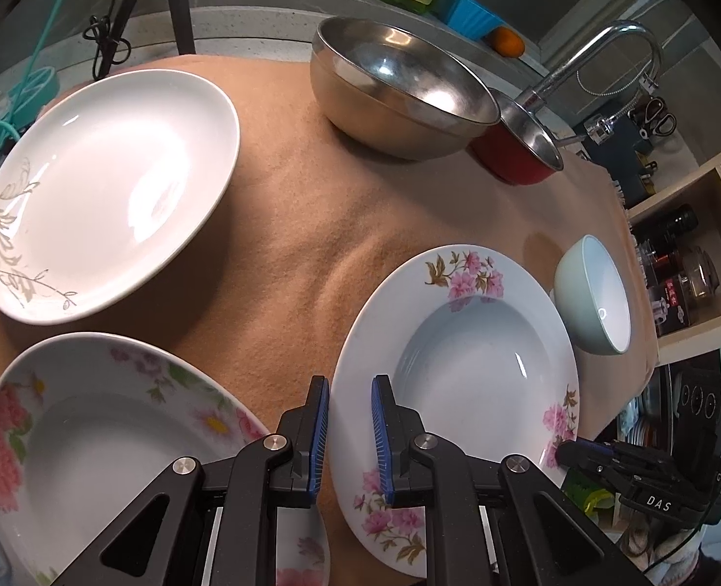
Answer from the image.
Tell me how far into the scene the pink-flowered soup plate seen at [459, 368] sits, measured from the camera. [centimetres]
15.0
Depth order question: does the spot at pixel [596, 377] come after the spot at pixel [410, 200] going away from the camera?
yes
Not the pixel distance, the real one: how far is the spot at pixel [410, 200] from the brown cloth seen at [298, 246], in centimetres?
8.8
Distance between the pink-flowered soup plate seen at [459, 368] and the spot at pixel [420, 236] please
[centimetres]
8.7
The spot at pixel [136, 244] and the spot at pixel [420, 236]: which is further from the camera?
spot at pixel [420, 236]
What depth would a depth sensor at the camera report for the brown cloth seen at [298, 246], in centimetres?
15.4
